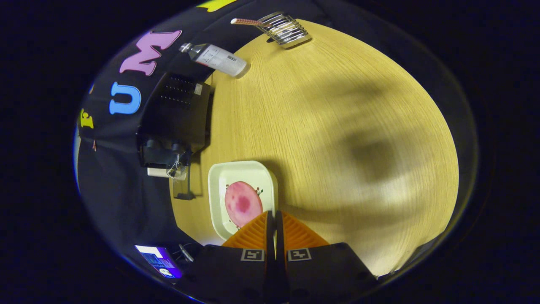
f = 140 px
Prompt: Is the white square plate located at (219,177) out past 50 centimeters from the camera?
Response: no

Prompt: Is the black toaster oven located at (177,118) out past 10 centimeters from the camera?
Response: yes

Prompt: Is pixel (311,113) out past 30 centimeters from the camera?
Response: no

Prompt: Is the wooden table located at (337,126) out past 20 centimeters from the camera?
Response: no

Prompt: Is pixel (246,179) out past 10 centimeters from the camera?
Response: yes

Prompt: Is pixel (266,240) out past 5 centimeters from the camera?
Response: yes

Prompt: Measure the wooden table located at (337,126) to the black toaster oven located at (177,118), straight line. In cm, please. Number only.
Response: 32.5

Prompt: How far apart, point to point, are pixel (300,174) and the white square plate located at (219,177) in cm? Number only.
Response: 14.1

